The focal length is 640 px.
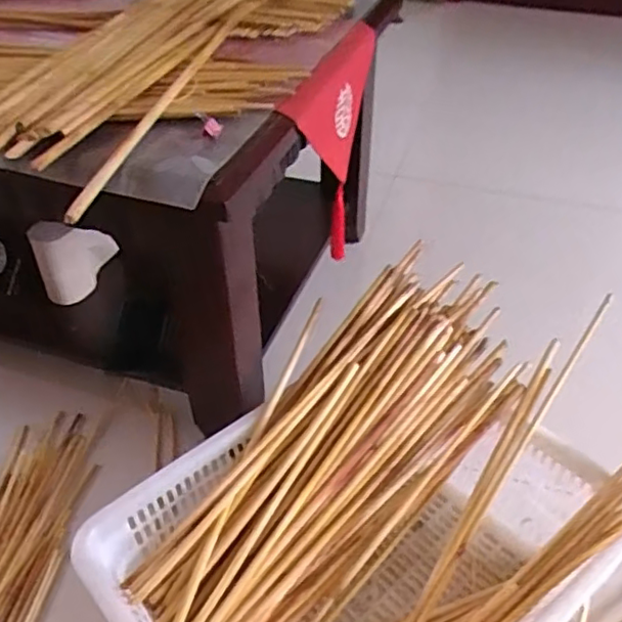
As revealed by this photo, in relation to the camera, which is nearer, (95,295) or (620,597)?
(620,597)

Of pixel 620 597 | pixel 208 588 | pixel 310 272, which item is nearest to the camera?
pixel 208 588

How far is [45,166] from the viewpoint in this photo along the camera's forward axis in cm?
61.3

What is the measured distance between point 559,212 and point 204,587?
3.774 feet

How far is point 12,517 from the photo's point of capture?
34.06 inches

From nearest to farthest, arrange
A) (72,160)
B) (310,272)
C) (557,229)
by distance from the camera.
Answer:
(72,160)
(310,272)
(557,229)

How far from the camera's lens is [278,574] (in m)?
0.732

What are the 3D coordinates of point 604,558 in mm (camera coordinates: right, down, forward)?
(307, 259, 665)

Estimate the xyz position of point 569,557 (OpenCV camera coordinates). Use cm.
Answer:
(27.5, 26.2, 67.7)

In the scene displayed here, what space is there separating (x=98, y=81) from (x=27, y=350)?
1.646 ft

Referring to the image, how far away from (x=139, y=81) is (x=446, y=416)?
0.546 meters

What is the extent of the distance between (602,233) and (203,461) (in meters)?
1.093

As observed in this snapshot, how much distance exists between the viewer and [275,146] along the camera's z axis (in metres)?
0.676

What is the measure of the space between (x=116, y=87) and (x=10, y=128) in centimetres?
12.1

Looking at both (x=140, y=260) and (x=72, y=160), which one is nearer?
(x=72, y=160)

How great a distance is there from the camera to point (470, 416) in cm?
79.9

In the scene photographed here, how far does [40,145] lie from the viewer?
0.621 m

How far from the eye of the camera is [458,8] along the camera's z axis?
2.319 m

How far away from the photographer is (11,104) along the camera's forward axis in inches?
27.20

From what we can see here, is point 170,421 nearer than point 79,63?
No

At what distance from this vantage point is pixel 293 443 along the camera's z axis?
0.776 meters

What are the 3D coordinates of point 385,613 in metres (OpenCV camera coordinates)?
(0.091, 0.370, 0.778)

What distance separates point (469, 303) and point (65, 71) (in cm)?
58.3
